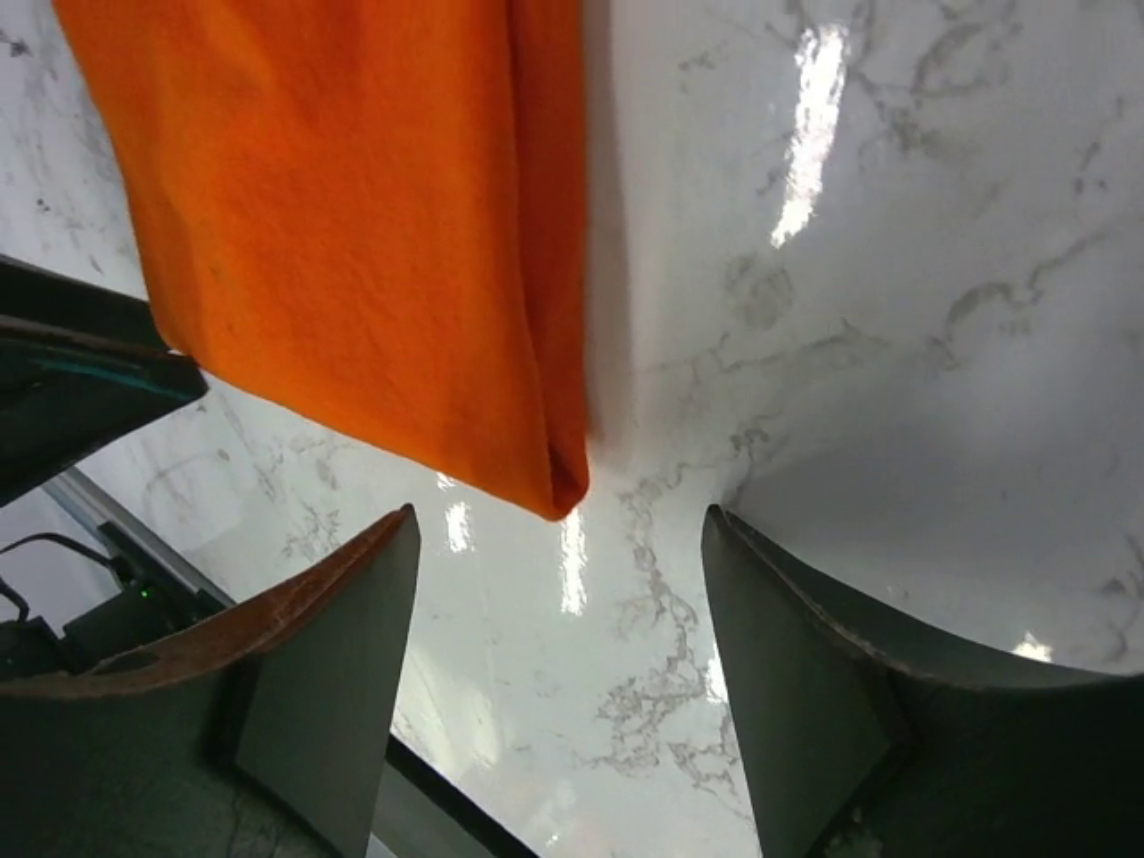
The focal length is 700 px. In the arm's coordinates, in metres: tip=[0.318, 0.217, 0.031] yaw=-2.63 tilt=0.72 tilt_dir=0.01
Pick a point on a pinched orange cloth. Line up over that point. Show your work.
Pinched orange cloth: at (354, 179)
Going straight down, the gripper lands at: (595, 499)
Offset right in the image ≈ -0.053 m
Offset up in the image ≈ 0.065 m
Image right, in the arm's axes = (cos(yaw), sin(yaw)) = (cos(-2.63), sin(-2.63)) = (-0.872, -0.490)
Image up, in the arm's axes = (-sin(yaw), cos(yaw)) = (0.490, -0.872)
Move = offset right · image right + offset up · image up = -0.053 · (-0.872, -0.490) + 0.065 · (0.490, -0.872) = (0.078, -0.031) m
Target = tip + move = (0.318, 0.217) + (0.078, -0.031) = (0.396, 0.186) m
Length of the move = √(0.078² + (-0.031)²) = 0.084 m
Already lined up (within 0.02 m)? 0.084 ≥ 0.02, so no
